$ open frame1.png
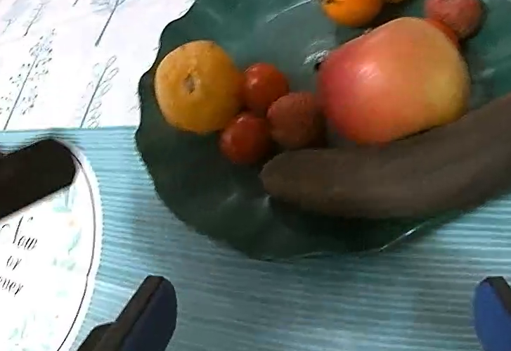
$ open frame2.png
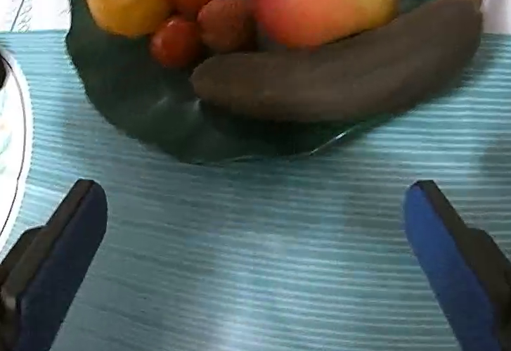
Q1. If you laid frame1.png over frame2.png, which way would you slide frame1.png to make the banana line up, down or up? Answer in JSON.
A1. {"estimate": "up"}

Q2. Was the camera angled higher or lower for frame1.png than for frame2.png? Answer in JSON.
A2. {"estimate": "higher"}

